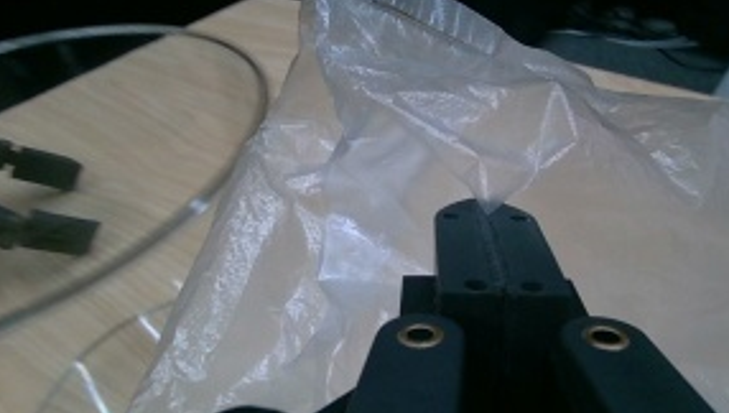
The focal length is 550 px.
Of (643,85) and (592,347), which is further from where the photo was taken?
(643,85)

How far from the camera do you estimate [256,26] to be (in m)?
0.63

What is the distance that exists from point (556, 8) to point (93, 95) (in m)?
1.74

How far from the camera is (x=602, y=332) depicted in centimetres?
7.1

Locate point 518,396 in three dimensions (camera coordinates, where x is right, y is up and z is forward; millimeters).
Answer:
(22, -28, 78)

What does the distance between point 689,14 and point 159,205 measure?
198.8 centimetres

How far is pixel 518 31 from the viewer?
170.9 cm

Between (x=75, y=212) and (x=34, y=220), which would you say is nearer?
(x=34, y=220)

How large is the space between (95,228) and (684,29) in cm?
204.1

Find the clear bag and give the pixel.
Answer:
(605, 197)

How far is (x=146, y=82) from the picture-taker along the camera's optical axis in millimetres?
560

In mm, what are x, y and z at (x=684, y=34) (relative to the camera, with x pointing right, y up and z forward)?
(1132, 612, 1834)

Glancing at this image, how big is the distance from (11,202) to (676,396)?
1.563 ft

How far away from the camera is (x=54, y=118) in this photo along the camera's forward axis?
0.52 metres

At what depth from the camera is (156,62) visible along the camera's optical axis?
590mm

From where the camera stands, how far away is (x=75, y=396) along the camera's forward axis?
29.8cm

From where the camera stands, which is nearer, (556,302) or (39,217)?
(556,302)

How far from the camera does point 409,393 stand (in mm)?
62
